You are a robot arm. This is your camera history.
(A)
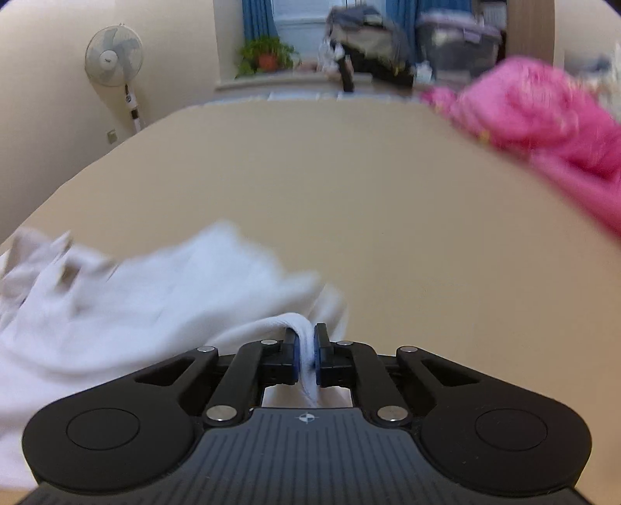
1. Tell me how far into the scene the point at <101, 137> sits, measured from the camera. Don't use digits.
One hundred forty-eight centimetres.
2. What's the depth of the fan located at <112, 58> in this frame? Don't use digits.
One hundred twelve centimetres.
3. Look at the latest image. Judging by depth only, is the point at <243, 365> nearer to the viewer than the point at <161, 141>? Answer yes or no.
Yes.
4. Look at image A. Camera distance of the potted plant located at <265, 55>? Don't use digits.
One hundred sixty-nine centimetres.
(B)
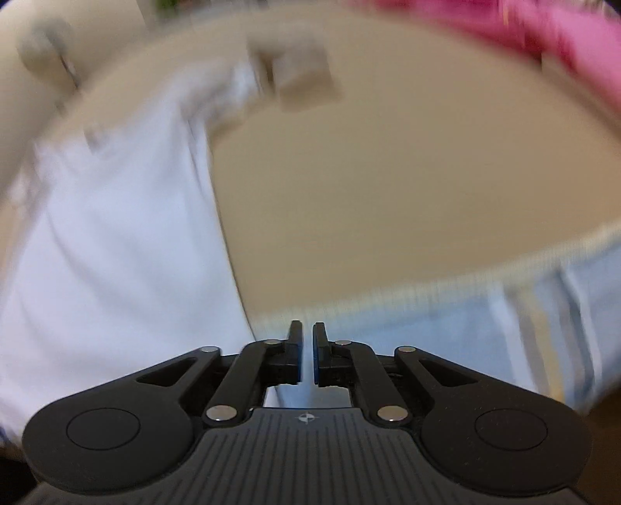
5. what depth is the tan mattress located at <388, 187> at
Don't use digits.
Twenty-nine centimetres.
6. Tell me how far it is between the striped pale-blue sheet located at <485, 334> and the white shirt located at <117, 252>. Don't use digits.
Thirty-nine centimetres.
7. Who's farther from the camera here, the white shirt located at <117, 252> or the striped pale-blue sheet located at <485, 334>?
The white shirt.
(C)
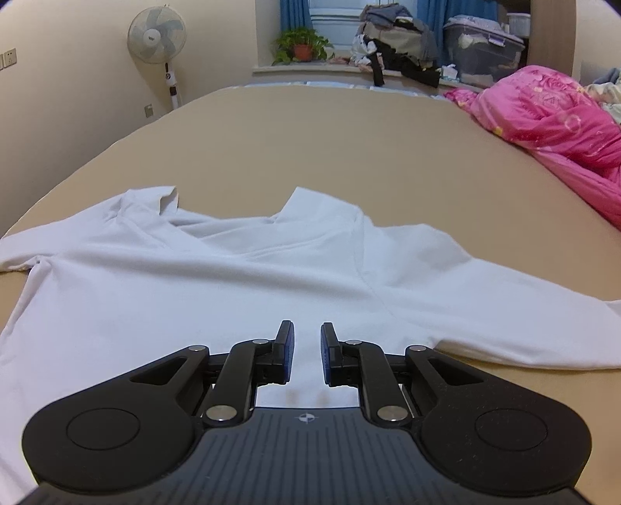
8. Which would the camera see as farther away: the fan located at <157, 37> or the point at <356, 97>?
The fan located at <157, 37>.
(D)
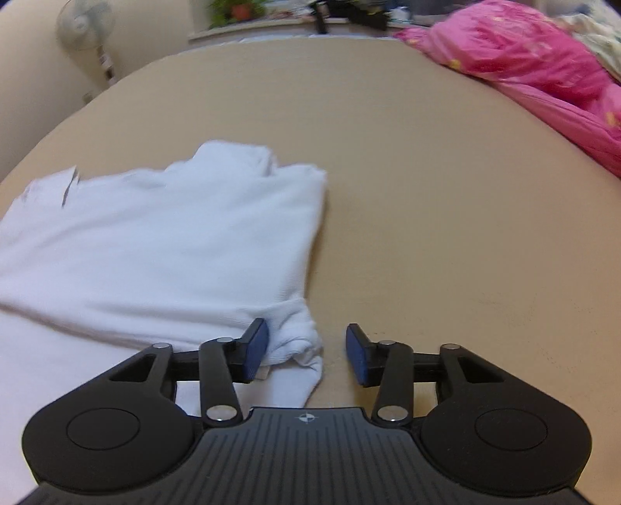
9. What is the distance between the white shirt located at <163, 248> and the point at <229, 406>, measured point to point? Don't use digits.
Seventeen centimetres.
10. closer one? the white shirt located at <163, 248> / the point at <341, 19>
The white shirt located at <163, 248>.
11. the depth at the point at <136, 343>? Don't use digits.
Fifteen centimetres.
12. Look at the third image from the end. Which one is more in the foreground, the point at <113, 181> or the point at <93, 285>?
The point at <93, 285>.
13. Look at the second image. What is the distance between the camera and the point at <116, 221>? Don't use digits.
Thirty-two centimetres.
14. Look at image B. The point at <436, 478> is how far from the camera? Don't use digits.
Four centimetres.
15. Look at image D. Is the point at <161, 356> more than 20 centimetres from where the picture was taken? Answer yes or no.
No.
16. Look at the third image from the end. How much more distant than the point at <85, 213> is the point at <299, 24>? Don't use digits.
Thirty-eight centimetres.
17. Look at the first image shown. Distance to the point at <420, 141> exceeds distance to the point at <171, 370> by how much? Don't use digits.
Sixty-one centimetres.
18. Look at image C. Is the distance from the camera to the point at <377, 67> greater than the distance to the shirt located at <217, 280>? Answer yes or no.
Yes.
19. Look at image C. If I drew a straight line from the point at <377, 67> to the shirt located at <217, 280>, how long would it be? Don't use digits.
One hundred eighty-two centimetres.
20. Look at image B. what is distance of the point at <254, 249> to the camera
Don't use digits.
Twenty-seven centimetres.
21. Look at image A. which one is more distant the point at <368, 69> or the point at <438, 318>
The point at <368, 69>.
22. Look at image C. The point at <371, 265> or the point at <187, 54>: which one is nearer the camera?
The point at <371, 265>.
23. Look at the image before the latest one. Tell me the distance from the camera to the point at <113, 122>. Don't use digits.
One hundred forty-three centimetres.
